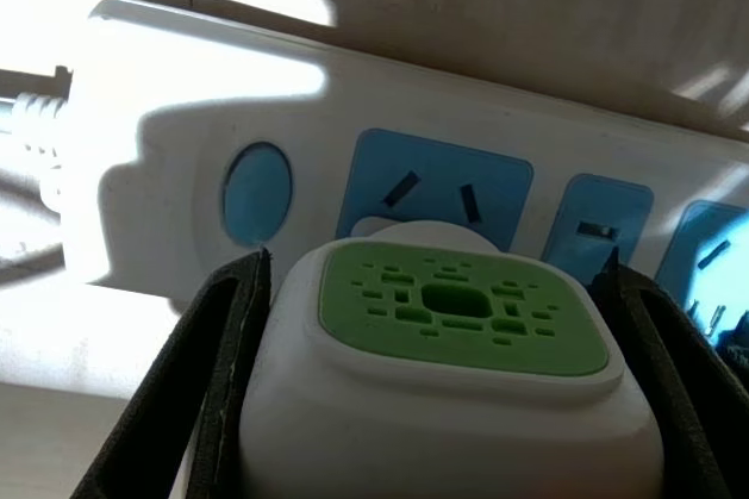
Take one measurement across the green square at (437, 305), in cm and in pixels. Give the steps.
Real size ≈ 3.2 cm
Edge pixels: (321, 292), (594, 324)
Apparent size = √((594 − 321)² + (324 − 292)²) = 275 px
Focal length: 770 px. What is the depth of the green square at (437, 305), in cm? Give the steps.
Distance from the camera = focal length × real size ÷ apparent size = 770 × 3.2 ÷ 275 = 9.0 cm
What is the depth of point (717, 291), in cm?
16.9
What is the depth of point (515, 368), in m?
0.082
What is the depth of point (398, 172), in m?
0.151
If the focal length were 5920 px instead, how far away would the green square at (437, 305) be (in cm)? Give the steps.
Distance from the camera = focal length × real size ÷ apparent size = 5920 × 3.2 ÷ 275 = 68.9 cm
